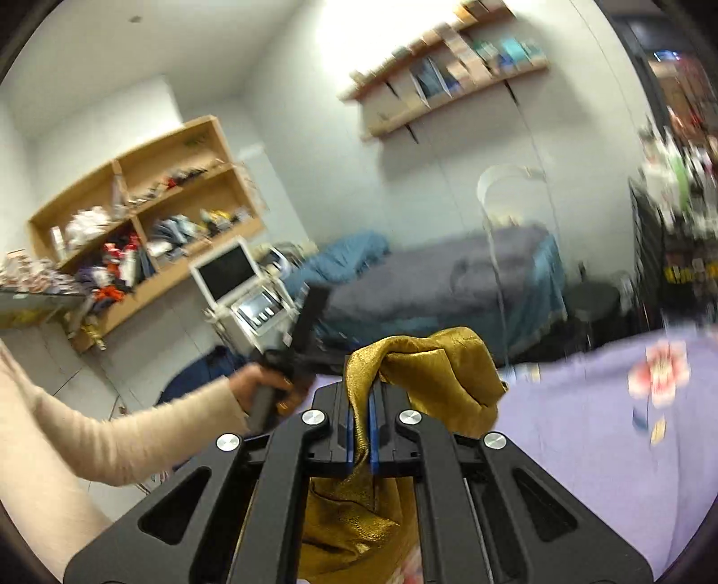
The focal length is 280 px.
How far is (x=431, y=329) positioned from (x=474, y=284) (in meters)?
0.338

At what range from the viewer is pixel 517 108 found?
1.007 m

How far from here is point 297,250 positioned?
2592 millimetres

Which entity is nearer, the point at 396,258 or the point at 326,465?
the point at 326,465

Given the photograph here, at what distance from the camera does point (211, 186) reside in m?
1.534

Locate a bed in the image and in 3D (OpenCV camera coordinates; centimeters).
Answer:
(426, 279), at (31.5, -5.8, 122.5)

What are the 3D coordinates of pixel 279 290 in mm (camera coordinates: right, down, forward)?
(-404, -6, 1392)

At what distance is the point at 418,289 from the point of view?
1.204 metres

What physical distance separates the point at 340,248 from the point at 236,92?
2.221m

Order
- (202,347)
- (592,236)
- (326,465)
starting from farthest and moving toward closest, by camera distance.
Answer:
(202,347), (592,236), (326,465)

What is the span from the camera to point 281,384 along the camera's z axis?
0.362m

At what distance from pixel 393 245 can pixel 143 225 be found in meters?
1.809

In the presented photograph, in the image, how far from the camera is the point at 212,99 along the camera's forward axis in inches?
83.34

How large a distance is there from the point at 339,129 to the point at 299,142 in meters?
0.516

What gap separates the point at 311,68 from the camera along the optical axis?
1.628 m

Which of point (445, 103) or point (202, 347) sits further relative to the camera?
point (202, 347)

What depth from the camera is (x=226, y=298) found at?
4.230ft

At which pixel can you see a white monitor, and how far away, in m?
(227, 272), 1.306 m

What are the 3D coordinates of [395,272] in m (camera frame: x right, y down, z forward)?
(0.214, -0.107, 1.538)

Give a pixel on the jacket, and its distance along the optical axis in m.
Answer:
[431, 373], 0.129 m
